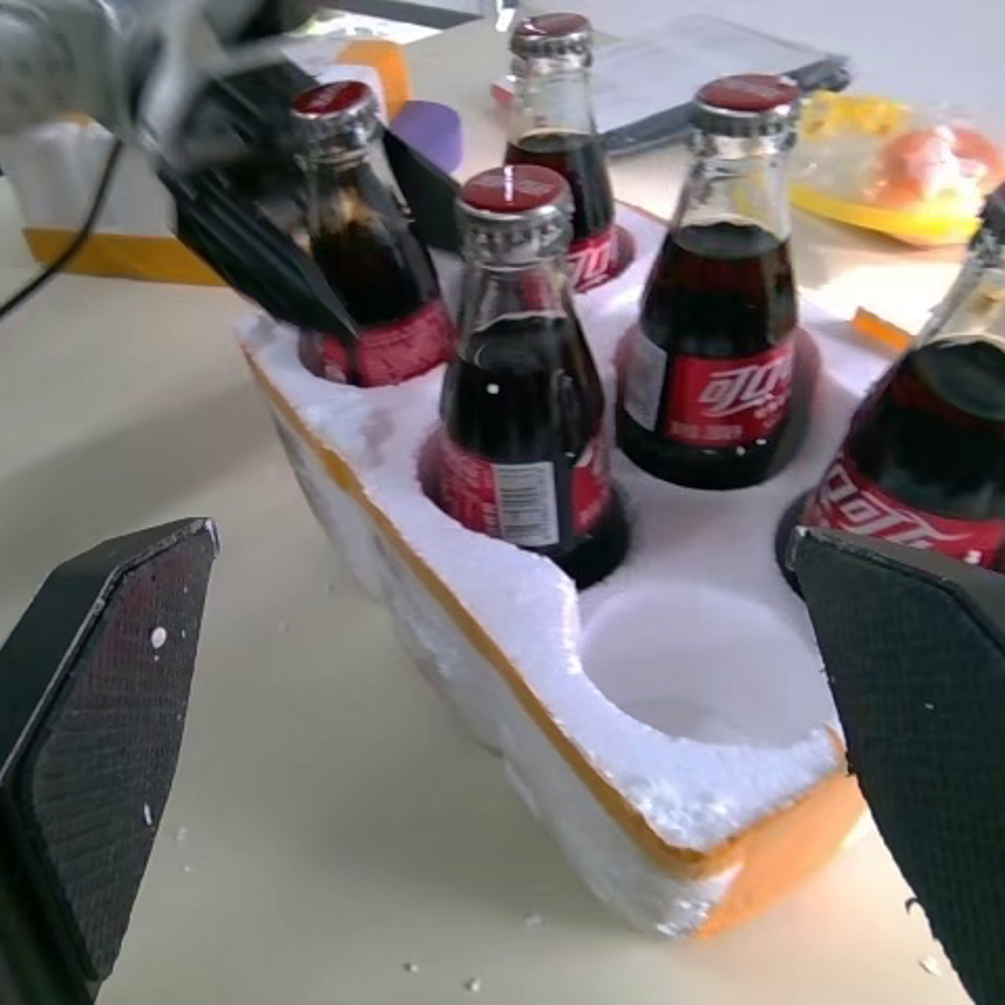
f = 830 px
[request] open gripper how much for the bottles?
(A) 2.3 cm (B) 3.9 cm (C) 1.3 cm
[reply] (B) 3.9 cm
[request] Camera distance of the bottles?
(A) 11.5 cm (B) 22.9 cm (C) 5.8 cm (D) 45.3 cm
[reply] (B) 22.9 cm
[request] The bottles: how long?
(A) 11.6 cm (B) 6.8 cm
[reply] (A) 11.6 cm
